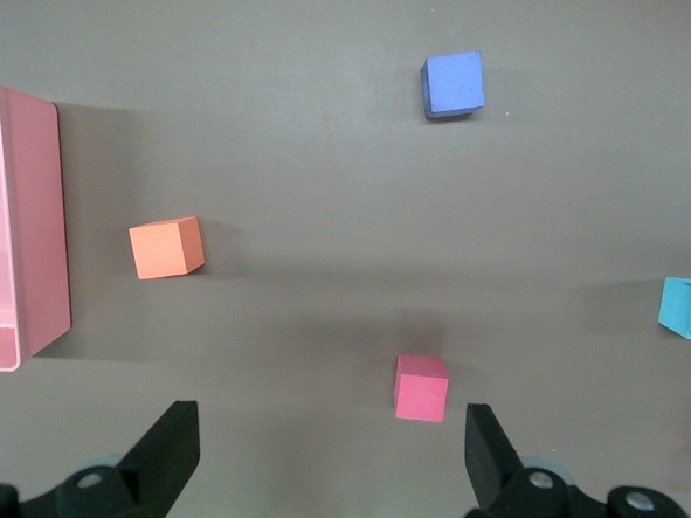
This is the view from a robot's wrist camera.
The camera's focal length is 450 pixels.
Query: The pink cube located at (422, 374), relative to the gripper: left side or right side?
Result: Right.
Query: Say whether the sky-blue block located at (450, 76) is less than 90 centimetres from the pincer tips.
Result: Yes.
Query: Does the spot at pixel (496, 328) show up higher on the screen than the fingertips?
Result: Yes.
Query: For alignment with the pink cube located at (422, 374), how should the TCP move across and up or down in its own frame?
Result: Right 8.3 centimetres, down 13.3 centimetres.
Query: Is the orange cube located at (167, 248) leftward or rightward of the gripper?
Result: Left.
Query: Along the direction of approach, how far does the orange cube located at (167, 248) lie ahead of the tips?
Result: Approx. 36.7 centimetres.
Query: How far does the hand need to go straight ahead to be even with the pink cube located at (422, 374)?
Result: Approx. 37.8 centimetres.
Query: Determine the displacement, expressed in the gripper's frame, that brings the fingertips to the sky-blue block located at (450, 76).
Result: Right 10.5 centimetres, up 21.3 centimetres, forward 34.6 centimetres.
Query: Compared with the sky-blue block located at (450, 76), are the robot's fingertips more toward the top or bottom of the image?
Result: Bottom.
